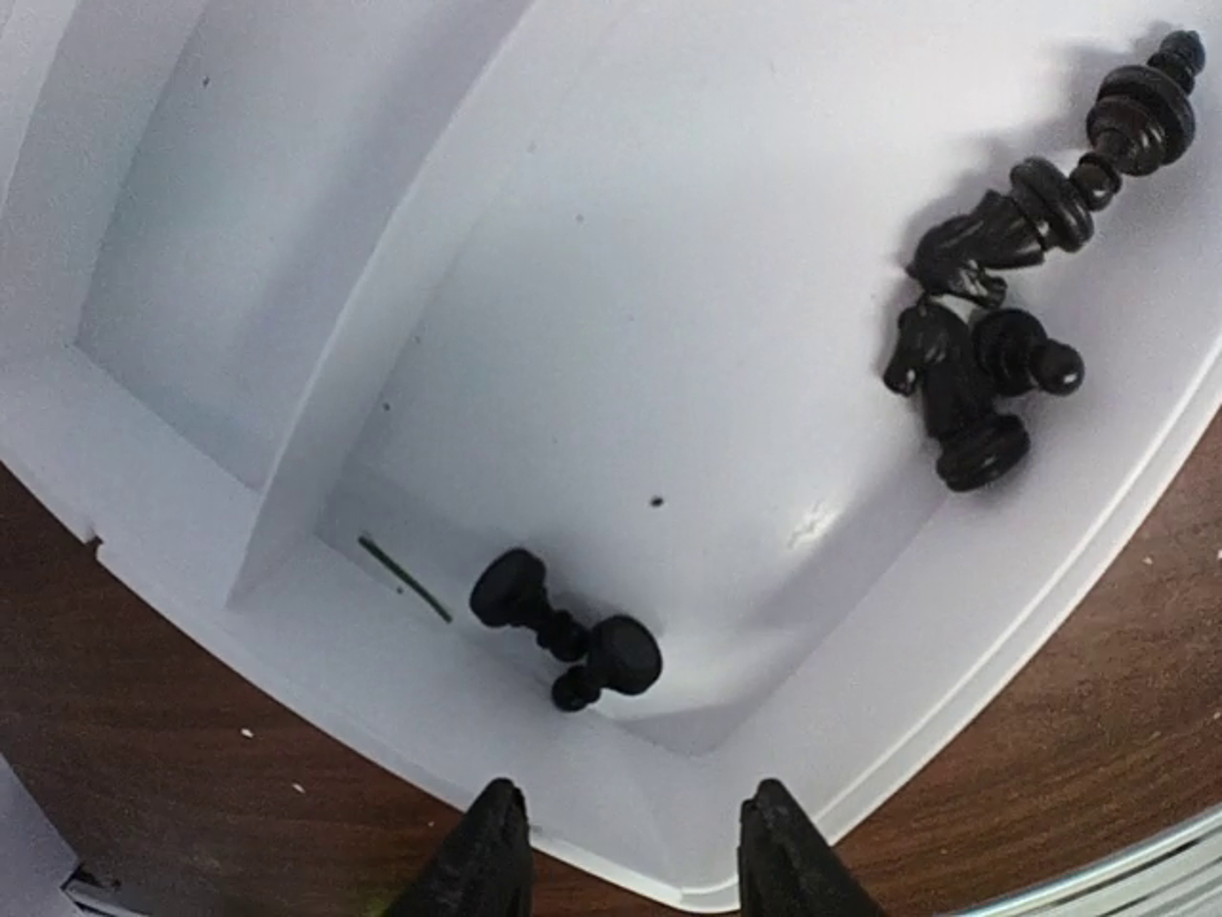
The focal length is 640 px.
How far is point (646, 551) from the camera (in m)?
0.12
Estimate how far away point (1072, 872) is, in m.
0.16
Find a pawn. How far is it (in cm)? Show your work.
Pixel: (625, 658)
Endpoints: (593, 628), (610, 689)
Apparent size = sqrt((610 - 593)**2 + (689 - 628)**2) = 63 px
Real size ~ 1.2 cm
Depth = focal length * real size / apparent size = 640 * 1.2 / 63 = 12.2 cm
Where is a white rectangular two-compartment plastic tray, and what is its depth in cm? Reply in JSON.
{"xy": [451, 281], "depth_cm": 10.6}
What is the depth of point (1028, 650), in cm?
8.1
